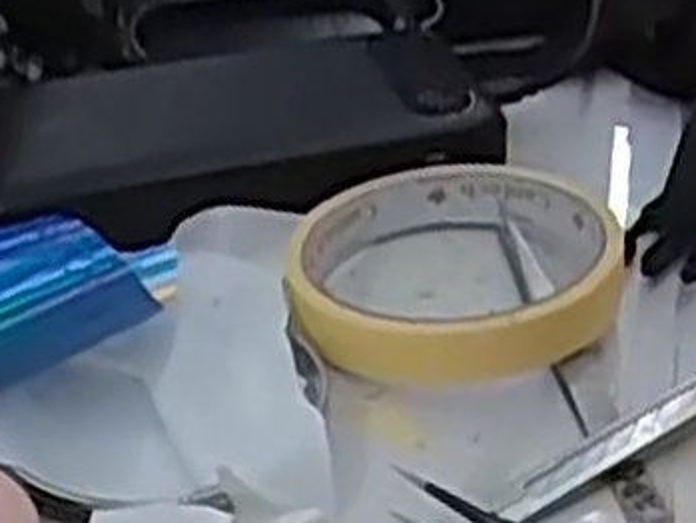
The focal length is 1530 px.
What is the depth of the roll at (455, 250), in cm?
40.3
